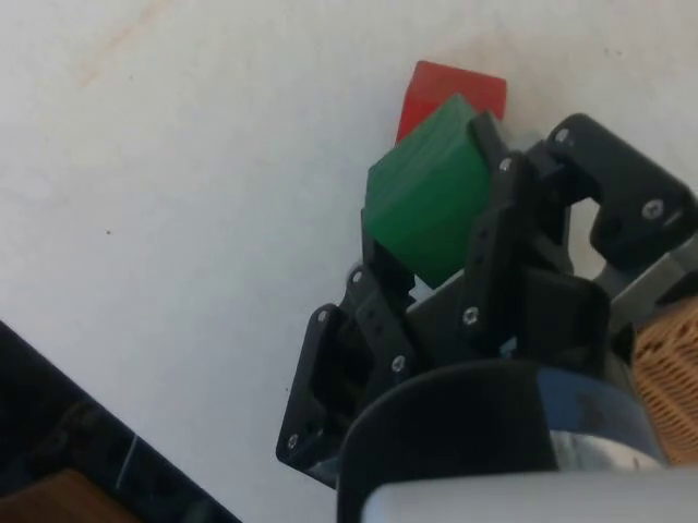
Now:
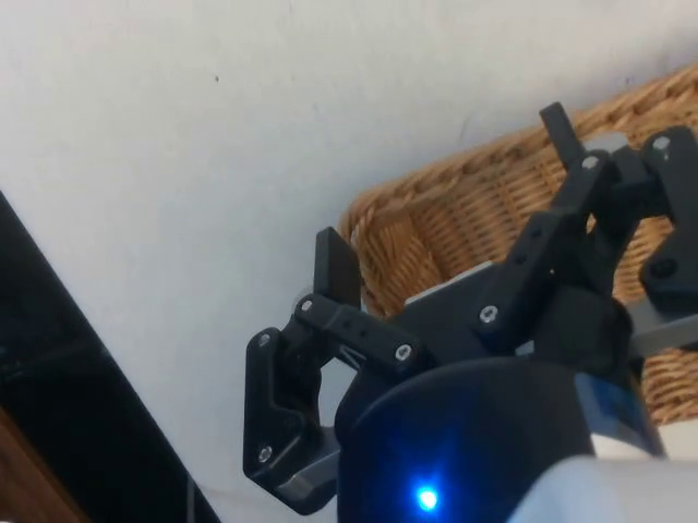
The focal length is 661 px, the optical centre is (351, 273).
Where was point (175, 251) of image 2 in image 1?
[293, 484]
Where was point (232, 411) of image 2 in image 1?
out of view
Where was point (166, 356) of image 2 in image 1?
out of view
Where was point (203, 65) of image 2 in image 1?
[274, 384]
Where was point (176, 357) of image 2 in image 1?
out of view
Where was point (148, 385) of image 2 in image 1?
out of view
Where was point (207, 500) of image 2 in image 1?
out of view
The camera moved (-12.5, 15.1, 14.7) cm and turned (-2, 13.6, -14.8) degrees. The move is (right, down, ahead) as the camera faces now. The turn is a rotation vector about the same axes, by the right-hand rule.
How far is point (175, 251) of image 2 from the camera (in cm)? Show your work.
In image 1: (293, 484)
Lens distortion: small
Corrected for the turn = (293, 484) rotated by (2, -13.6, 14.8) degrees = (78, 427)
Shift in y = 427 − 251 = 176 px
Pixels from centre = 427 − 273 = 154 px
Depth = (focal length × move down − pixels from centre × move ahead) / shift = (661 × 15.1 − 154 × 14.7) / 176 = (9981.1 − 2263.8) / 176 = 7717.3 / 176 = 43.8 cm
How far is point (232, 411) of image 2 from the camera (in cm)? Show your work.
In image 1: out of view, so can't triangulate
Estimated depth ≈ 52.5 cm
